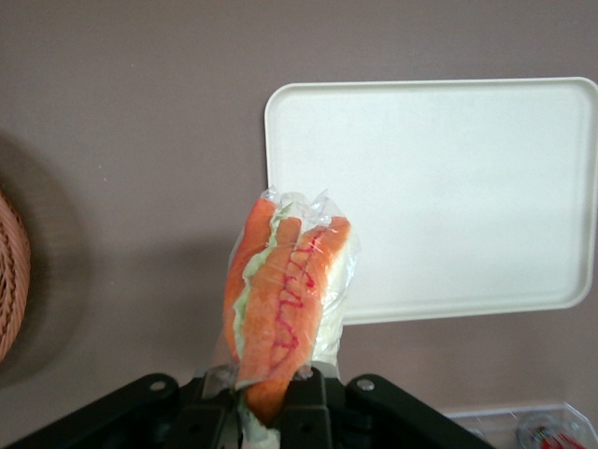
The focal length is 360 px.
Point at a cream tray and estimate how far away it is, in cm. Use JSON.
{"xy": [467, 168], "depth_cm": 41.0}
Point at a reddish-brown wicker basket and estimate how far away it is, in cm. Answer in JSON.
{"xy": [9, 281], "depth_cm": 33.3}
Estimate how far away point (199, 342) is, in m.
0.42
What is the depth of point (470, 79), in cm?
39.3
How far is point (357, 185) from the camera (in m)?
0.40
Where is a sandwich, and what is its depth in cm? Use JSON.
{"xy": [285, 295], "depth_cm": 13.0}
